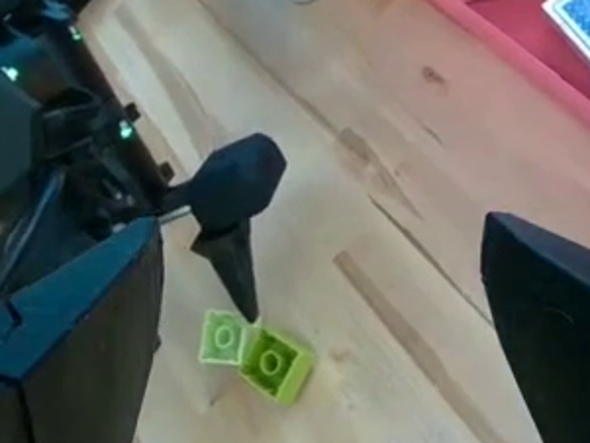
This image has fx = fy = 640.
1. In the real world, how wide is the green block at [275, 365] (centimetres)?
3.9 centimeters
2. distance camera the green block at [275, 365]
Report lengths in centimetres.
38.0 centimeters
